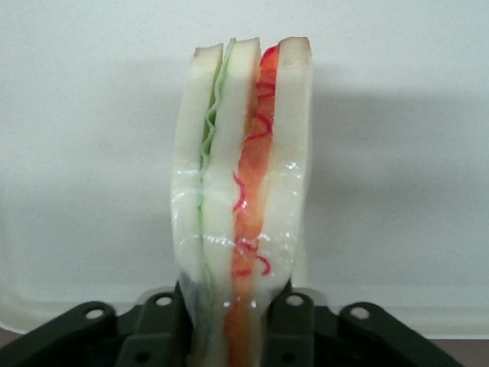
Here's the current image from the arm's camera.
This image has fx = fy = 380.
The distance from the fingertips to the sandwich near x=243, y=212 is 5.5 cm.
